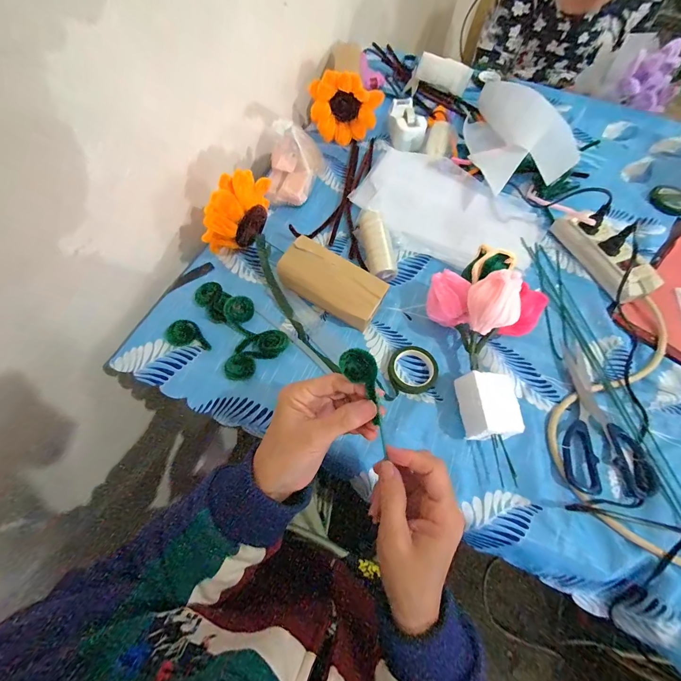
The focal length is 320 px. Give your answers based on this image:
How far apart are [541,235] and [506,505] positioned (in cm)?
40.6

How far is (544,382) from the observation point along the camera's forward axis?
39.2 cm

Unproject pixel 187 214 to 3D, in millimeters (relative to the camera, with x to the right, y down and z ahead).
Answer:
(-218, -180, 461)

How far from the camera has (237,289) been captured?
1.439ft

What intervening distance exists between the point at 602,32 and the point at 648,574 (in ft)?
3.751

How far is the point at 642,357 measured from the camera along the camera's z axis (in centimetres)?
41.3

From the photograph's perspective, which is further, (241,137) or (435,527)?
(241,137)

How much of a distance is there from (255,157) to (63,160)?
0.992 feet

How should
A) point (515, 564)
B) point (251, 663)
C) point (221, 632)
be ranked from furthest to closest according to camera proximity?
point (515, 564) > point (221, 632) > point (251, 663)

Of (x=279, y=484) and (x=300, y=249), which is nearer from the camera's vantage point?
(x=279, y=484)

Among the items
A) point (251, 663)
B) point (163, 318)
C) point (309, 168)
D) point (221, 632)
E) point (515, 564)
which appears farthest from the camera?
point (309, 168)

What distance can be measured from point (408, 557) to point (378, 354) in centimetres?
22.3

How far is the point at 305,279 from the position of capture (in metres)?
0.414

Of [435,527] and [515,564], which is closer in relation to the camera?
[435,527]

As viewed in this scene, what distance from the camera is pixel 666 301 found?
450mm

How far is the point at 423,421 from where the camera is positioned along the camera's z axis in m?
0.364

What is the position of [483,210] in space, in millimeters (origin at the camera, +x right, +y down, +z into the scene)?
(227, -207, 513)

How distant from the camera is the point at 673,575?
0.975 ft

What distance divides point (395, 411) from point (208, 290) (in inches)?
11.00

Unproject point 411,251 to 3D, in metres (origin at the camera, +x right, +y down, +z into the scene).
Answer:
(0.106, -0.134, 0.484)

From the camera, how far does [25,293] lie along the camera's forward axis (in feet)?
1.007

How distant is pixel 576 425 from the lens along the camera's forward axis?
0.362m

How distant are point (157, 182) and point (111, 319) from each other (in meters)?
0.183
